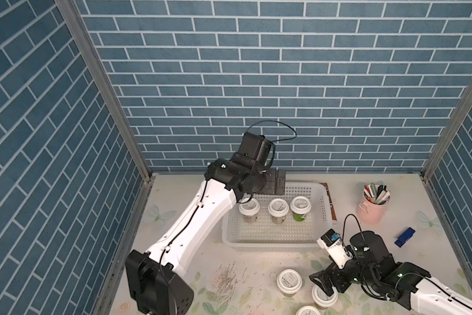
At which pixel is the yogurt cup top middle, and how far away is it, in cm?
(288, 282), 86.3 cm
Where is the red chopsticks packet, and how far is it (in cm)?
(333, 212), 109.7 cm
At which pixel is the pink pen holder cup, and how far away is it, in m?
(370, 211), 1.014 m
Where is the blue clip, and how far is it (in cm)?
(409, 232), 103.5 cm
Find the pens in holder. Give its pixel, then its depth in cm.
(378, 194), 103.9 cm
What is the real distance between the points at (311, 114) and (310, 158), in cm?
21.3
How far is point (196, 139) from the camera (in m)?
1.129
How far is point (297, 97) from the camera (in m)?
1.004
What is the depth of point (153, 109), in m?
1.033
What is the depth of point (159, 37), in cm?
85.2
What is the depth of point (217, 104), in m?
1.023
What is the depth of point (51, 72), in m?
0.742
